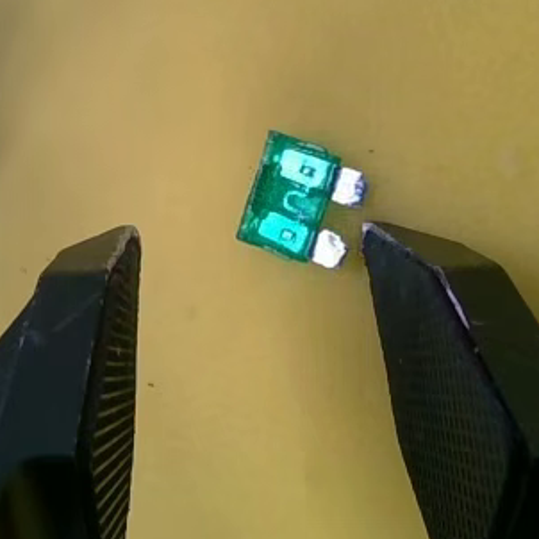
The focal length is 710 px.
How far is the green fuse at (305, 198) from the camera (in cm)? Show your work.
Physical size: about 1.8 cm
Edge pixels: (287, 255), (322, 148)
Size in pixels = sqrt((322 - 287)^2 + (255 - 148)^2) = 113 px
Depth = focal length * physical size / size in pixels = 710 * 1.8 / 113 = 11.3 cm
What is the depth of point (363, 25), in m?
0.11
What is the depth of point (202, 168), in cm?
13.6
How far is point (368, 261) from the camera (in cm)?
10.3
